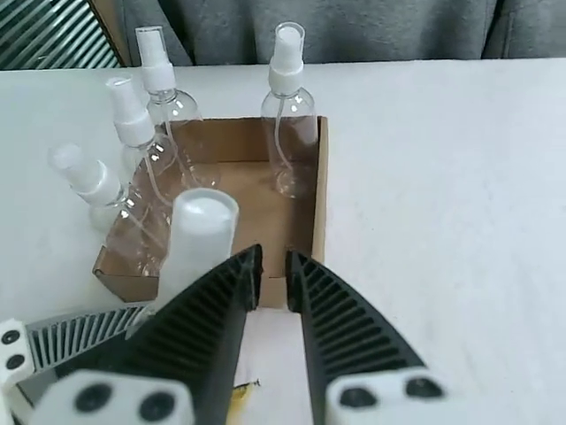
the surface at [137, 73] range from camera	52.3 centimeters
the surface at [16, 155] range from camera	44.1 centimeters
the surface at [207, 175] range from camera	37.5 centimeters
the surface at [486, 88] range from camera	43.8 centimeters
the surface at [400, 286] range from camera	29.6 centimeters
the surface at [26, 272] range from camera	33.8 centimeters
